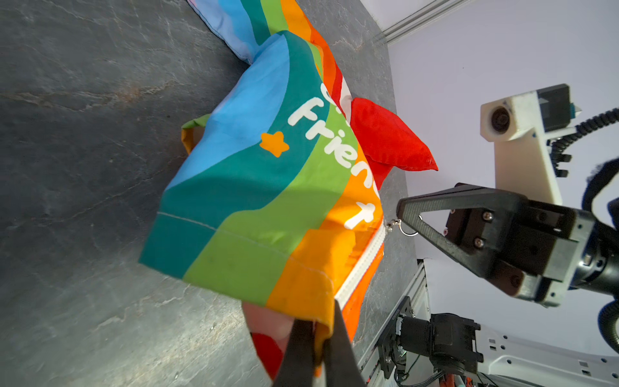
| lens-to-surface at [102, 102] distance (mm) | 144 |
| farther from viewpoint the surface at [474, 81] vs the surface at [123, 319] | surface at [474, 81] |
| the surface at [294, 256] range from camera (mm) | 93 |
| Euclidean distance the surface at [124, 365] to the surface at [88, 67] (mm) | 181 |
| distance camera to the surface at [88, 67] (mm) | 141 |
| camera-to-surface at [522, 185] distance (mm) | 178 |
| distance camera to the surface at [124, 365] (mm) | 137 |
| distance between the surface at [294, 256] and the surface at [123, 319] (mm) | 134 |
